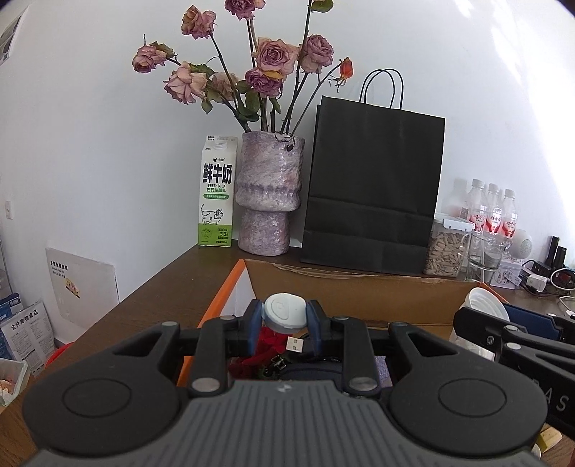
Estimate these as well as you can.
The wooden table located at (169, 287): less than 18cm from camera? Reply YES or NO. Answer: NO
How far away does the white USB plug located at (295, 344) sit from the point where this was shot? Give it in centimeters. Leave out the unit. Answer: 19.2
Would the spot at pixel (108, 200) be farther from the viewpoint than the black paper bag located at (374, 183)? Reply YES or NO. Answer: YES
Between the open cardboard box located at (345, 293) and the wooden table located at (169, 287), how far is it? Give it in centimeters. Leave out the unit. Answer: 24.9
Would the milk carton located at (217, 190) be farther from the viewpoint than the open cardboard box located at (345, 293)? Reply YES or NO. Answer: YES
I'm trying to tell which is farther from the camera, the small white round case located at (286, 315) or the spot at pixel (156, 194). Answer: spot at pixel (156, 194)
